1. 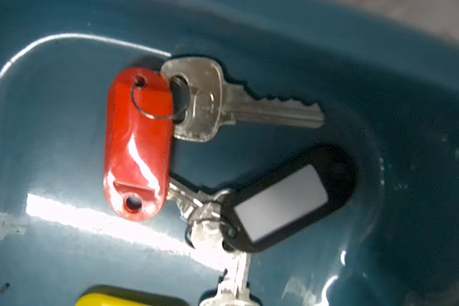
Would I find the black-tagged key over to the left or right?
right
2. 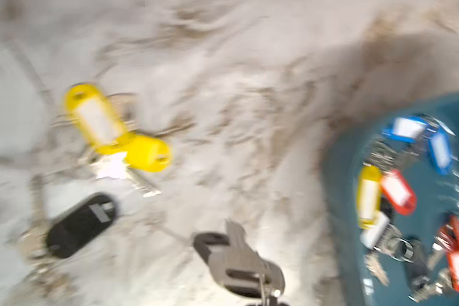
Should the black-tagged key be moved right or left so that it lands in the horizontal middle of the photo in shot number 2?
right
